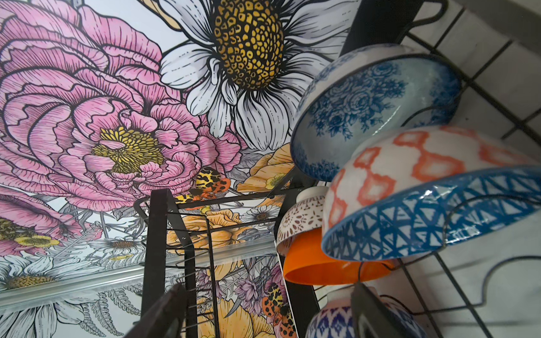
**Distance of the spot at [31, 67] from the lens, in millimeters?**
207

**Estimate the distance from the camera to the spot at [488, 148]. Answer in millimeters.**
88

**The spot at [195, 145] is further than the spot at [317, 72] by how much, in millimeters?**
46

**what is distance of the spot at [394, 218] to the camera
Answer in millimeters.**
177

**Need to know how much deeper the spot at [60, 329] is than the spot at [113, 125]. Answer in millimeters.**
283

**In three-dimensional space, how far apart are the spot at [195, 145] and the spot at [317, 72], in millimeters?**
207

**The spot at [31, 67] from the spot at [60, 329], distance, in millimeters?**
697

